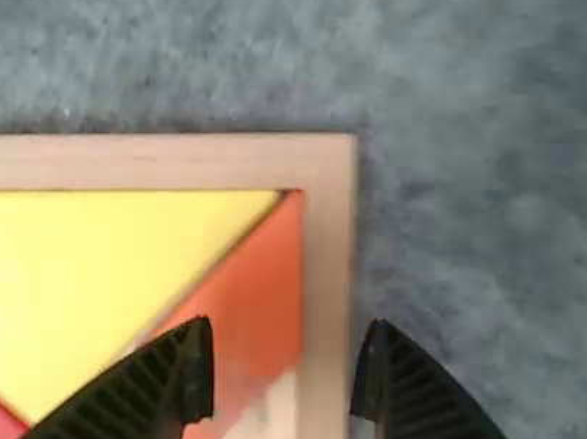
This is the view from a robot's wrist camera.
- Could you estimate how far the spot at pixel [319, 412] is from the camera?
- 14.4 centimetres, roughly.
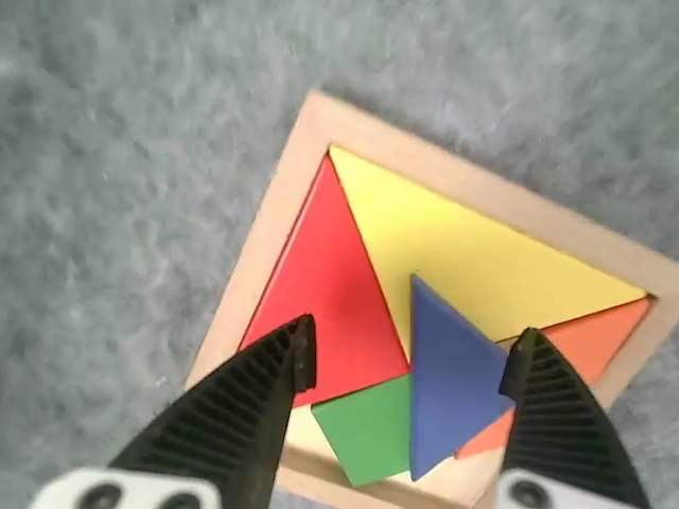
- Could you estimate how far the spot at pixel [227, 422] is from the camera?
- 9.0 centimetres, roughly.
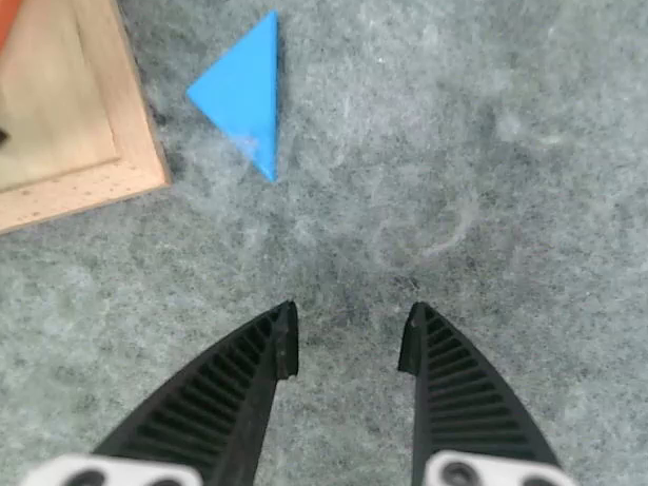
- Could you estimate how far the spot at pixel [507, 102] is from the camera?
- 14.9 centimetres, roughly.
